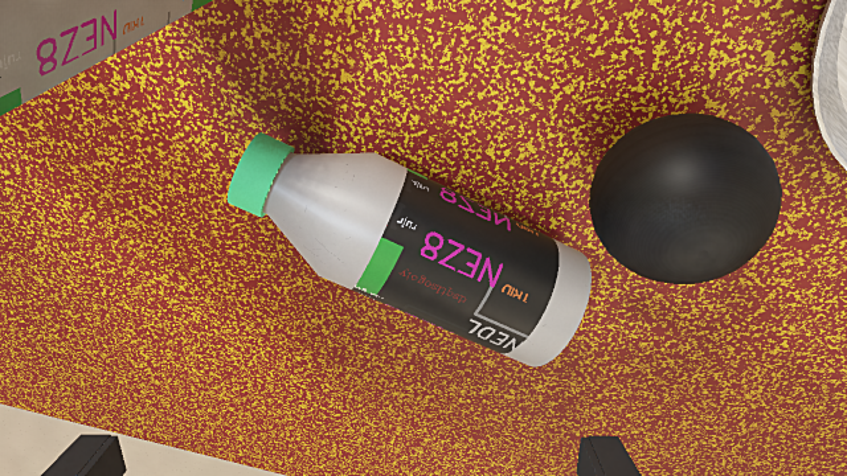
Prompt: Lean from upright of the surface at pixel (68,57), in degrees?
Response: 0°.

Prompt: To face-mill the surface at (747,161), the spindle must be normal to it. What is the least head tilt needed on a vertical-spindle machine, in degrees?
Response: 62°.

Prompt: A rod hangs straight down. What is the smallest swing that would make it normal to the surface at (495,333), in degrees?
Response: 5°.

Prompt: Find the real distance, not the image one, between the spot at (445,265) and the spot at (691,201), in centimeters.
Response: 8.1 cm.

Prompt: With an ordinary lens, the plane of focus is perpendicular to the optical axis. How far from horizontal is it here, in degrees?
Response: 40°.

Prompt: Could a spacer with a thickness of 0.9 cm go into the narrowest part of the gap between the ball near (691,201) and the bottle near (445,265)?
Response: Yes.

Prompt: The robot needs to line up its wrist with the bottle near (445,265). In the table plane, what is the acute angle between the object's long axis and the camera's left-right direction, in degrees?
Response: 25°.

